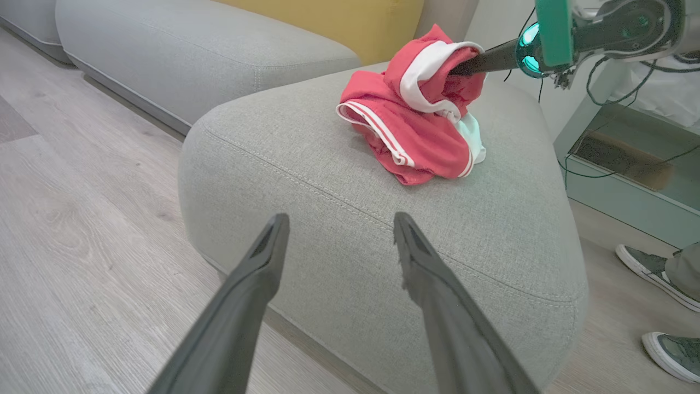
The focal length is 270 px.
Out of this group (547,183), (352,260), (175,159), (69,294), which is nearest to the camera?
(352,260)

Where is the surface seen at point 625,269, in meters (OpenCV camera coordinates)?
(0.938, 0.275, 0.848)

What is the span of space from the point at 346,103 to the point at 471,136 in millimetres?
161

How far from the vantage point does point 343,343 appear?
13.52 inches

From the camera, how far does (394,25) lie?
0.998 m

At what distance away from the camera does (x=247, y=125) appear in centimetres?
36.5

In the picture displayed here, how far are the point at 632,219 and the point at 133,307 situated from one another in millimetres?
1718

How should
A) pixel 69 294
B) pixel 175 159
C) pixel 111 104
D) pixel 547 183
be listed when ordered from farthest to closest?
pixel 111 104 > pixel 175 159 > pixel 69 294 > pixel 547 183

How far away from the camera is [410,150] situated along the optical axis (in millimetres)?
294

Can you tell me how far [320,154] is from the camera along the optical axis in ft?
1.086

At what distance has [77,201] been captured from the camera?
24.45 inches

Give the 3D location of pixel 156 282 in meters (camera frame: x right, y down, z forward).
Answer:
(-0.375, 0.185, 0.512)

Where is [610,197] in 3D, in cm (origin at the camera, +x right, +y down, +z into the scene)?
(112.7, 4.2, 109.4)

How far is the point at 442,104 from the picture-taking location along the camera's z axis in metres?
0.294

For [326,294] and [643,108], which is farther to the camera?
[643,108]

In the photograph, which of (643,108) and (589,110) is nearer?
(643,108)

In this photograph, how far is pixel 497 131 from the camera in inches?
19.29

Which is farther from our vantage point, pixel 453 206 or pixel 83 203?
pixel 83 203

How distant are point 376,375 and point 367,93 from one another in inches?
14.03

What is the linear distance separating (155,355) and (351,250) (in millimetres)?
400

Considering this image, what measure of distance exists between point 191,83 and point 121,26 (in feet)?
1.224

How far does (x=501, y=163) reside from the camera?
0.388m

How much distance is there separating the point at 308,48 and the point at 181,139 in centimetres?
52.6
